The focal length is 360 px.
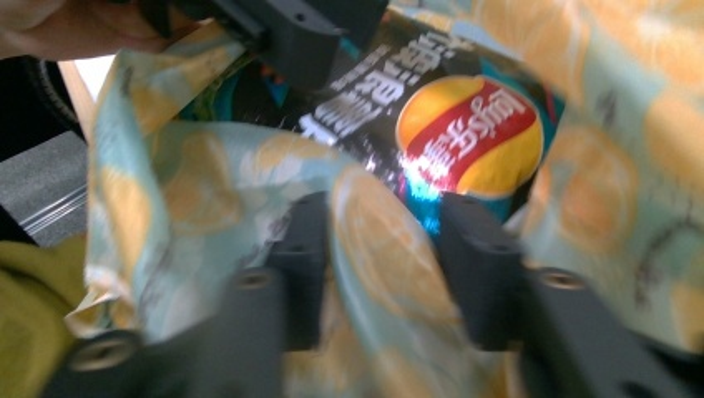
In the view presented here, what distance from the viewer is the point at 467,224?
0.271ft

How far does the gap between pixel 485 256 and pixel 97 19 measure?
0.205m

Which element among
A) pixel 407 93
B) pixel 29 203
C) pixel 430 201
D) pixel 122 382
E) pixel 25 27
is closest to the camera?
pixel 122 382

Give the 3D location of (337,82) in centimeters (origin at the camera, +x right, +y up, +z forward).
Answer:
(-0.6, 4.9, 15.2)

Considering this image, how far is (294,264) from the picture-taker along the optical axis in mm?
71

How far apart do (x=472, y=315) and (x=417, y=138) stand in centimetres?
6.3

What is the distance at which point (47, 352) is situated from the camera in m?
0.261

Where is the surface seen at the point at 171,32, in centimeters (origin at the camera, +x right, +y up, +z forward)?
(-7.9, 7.3, 15.7)

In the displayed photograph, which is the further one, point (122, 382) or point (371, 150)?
point (371, 150)

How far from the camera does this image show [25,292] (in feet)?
0.993

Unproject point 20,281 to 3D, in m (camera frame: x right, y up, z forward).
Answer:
(-0.293, -0.073, 0.318)

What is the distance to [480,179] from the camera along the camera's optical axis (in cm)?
11.1

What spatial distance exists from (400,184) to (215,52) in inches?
4.17

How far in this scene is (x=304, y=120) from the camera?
0.449 feet

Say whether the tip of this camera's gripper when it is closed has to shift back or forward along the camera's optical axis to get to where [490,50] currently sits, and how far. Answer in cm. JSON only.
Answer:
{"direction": "forward", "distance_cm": 4.8}

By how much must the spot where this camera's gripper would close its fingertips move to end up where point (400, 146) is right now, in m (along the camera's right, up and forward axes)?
(0.008, 0.024, 0.008)

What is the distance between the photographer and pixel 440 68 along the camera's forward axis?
0.484 feet

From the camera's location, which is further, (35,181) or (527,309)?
(35,181)

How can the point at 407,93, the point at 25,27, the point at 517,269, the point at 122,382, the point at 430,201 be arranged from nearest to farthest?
the point at 122,382 < the point at 517,269 < the point at 430,201 < the point at 407,93 < the point at 25,27

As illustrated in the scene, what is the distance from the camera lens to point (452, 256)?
86mm

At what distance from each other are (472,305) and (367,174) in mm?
50

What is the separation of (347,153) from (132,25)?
0.418 ft

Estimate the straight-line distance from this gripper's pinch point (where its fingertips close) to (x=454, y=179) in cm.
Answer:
2.5

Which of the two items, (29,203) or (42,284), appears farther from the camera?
(29,203)

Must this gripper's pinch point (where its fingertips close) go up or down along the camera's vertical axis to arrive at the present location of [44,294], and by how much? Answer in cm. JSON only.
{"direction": "down", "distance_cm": 7.6}

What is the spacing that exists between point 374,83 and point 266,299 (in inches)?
4.41

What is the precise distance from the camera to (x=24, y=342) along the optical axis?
0.874 ft
